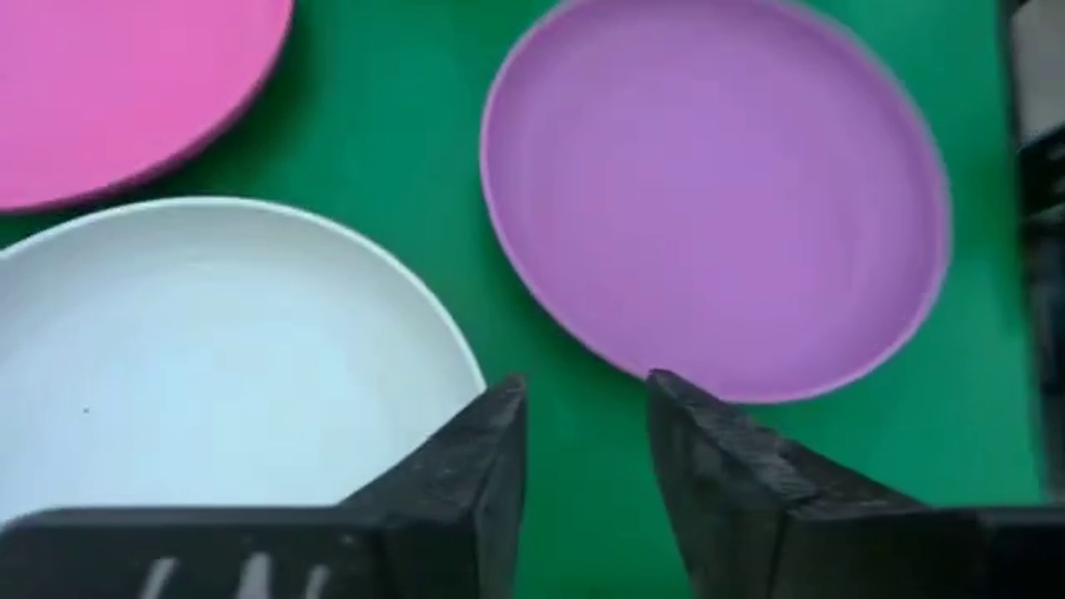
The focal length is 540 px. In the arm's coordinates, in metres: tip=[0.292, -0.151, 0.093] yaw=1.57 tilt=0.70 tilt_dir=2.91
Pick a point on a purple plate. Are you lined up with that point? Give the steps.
Purple plate: at (716, 183)
Where the gripper would land if lowered straight down: (516, 438)
Offset right in the image ≈ 0.088 m
Offset up in the image ≈ 0.112 m
Image right, in the arm's axes = (cos(yaw), sin(yaw)) = (cos(1.57), sin(1.57)) = (0.001, 1.000)
Image up, in the arm's axes = (-sin(yaw), cos(yaw)) = (-1.000, 0.001)
Move = offset right × image right + offset up × image up = 0.088 × (0.001, 1.000) + 0.112 × (-1.000, 0.001) = (-0.112, 0.088) m
New position = tip + move = (0.292, -0.151) + (-0.112, 0.088) = (0.180, -0.063) m
Distance to move = √((-0.112)² + 0.088²) = 0.142 m
Lined up (within 0.02 m)? 0.142 ≥ 0.02, so no
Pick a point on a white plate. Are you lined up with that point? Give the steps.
White plate: at (198, 348)
Where the gripper would land if lowered straight down: (516, 438)
Offset right in the image ≈ -0.114 m
Offset up in the image ≈ 0.029 m
Image right, in the arm's axes = (cos(yaw), sin(yaw)) = (cos(1.57), sin(1.57)) = (0.001, 1.000)
Image up, in the arm's axes = (-sin(yaw), cos(yaw)) = (-1.000, 0.001)
Move = offset right × image right + offset up × image up = -0.114 × (0.001, 1.000) + 0.029 × (-1.000, 0.001) = (-0.029, -0.114) m
New position = tip + move = (0.292, -0.151) + (-0.029, -0.114) = (0.263, -0.265) m
Distance to move = √((-0.029)² + (-0.114)²) = 0.118 m
Lined up (within 0.02 m)? 0.118 ≥ 0.02, so no
